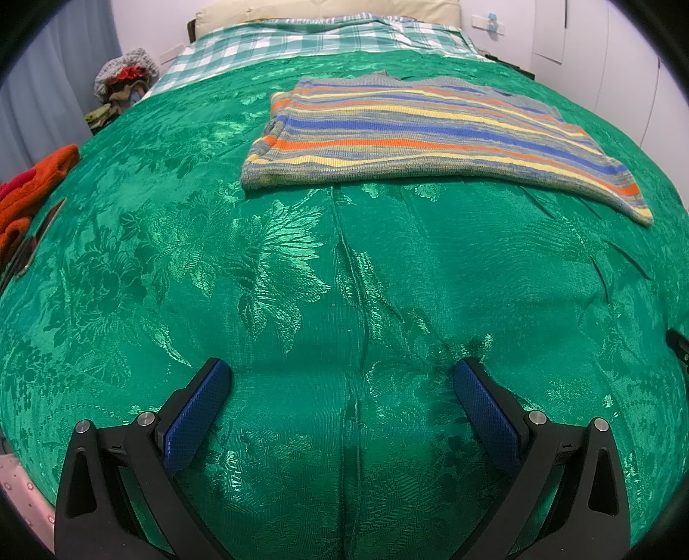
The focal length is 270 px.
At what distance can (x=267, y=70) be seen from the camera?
48.7 cm

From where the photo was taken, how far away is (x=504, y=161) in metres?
0.142

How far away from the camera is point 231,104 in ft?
0.976

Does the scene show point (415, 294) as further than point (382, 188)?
No

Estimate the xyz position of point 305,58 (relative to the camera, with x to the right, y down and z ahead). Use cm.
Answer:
(-9.8, -67.0, 56.3)

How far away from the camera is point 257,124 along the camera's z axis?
0.225m

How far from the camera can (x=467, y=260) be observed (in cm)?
11.0

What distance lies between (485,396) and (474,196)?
4.48 inches

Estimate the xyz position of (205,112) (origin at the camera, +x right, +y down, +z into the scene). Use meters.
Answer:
(-0.201, -0.261, 0.298)

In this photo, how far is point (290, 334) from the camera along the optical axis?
9.8cm

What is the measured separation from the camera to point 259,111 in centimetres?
25.4

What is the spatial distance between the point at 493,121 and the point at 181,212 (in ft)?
0.927

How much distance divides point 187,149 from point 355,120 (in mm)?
170

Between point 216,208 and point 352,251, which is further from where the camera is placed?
point 216,208

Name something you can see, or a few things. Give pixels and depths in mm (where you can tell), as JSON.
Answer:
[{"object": "green floral bedspread", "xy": [301, 280]}, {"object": "checked sheet", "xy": [310, 38]}, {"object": "striped knit sweater", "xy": [430, 137], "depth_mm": 165}]

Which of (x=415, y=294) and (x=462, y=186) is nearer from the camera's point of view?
(x=415, y=294)

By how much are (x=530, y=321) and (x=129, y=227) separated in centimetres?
24.7

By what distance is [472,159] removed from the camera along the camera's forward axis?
0.142 m
